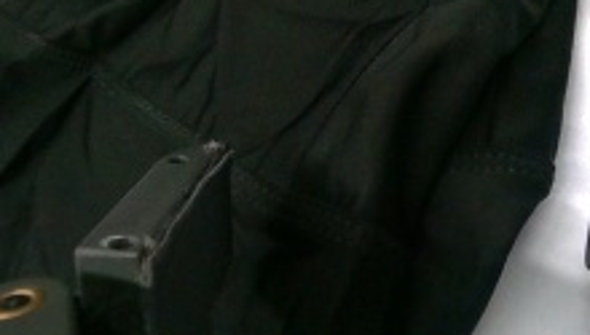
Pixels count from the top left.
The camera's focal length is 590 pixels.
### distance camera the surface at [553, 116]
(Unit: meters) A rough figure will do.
The depth is 0.11 meters.

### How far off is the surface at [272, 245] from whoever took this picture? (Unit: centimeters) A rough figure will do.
I'd say 10 centimeters.

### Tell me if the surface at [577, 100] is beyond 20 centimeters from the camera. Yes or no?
no

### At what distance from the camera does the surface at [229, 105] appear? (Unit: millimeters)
124 millimeters, roughly.

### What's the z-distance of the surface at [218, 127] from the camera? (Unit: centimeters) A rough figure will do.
Around 12 centimeters.

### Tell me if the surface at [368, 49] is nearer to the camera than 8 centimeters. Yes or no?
no

